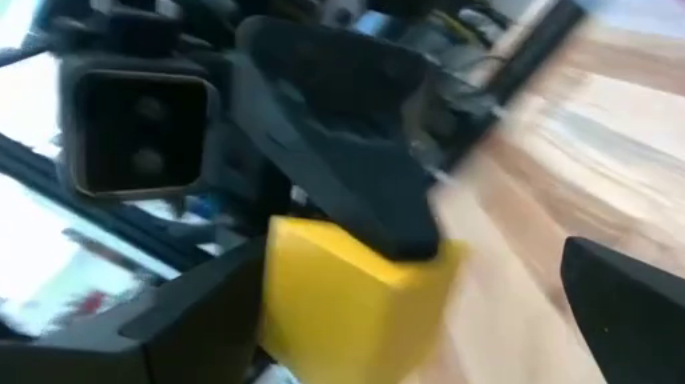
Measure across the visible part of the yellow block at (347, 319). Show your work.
Real size ≈ 3.6 cm
Endpoints: (263, 307), (437, 333)
Size in the image = √((437 - 263)² + (333 - 307)²) = 176 px
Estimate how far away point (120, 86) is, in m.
0.135
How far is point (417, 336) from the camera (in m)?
0.080
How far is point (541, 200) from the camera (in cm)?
38.3
